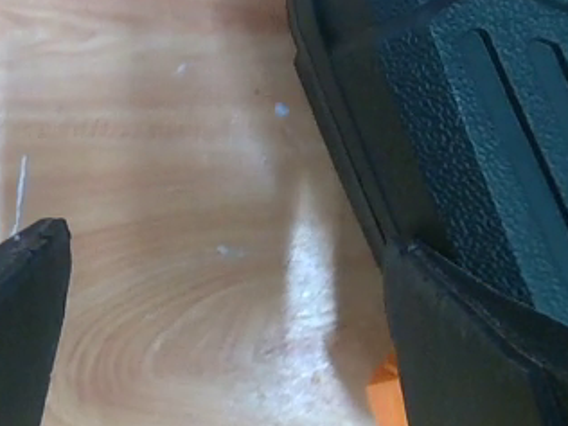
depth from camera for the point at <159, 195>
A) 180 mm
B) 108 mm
A) 180 mm
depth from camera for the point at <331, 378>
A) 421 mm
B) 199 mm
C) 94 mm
B) 199 mm
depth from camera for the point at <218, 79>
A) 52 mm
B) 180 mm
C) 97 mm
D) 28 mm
B) 180 mm
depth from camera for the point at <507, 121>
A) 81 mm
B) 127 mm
B) 127 mm
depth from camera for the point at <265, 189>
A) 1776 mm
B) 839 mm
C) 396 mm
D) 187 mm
D) 187 mm
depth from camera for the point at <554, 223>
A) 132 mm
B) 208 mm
A) 132 mm
